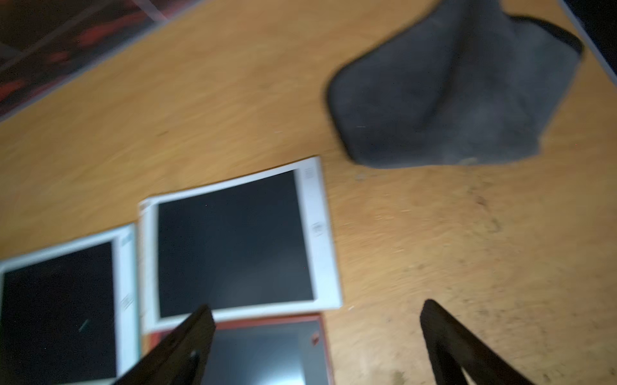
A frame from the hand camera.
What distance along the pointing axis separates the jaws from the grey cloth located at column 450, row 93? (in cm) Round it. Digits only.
16
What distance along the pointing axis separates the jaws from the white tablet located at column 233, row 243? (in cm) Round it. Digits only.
14
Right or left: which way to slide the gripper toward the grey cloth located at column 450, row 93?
right
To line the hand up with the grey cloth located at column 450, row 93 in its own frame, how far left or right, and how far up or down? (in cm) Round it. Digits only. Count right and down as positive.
[13, -7]
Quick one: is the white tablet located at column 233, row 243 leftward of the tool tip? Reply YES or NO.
YES.
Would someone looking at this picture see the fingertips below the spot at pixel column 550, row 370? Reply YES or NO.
NO.
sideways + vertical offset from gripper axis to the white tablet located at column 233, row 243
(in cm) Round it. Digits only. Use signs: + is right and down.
[-9, 8]
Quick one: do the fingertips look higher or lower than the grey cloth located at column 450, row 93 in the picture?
Lower.
